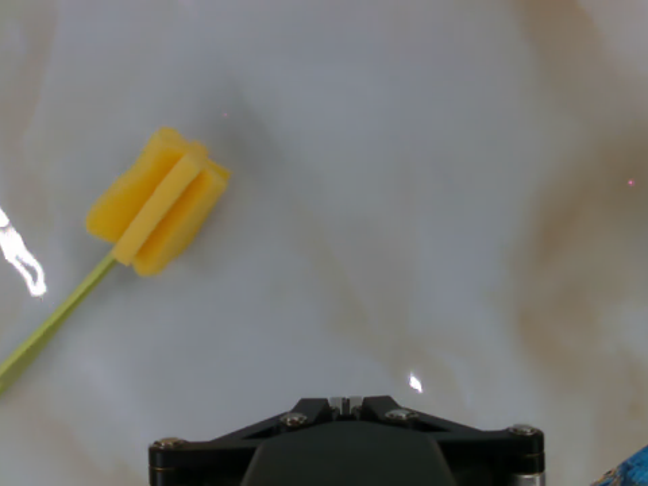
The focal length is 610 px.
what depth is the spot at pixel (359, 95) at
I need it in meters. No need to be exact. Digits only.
0.37
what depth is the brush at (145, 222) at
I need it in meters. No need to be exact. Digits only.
0.33
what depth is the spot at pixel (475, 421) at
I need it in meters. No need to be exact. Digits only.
0.36
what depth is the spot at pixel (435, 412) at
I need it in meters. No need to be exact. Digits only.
0.37
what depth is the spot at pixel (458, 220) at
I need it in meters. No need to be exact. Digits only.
0.37
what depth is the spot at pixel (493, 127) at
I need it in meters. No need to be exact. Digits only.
0.37
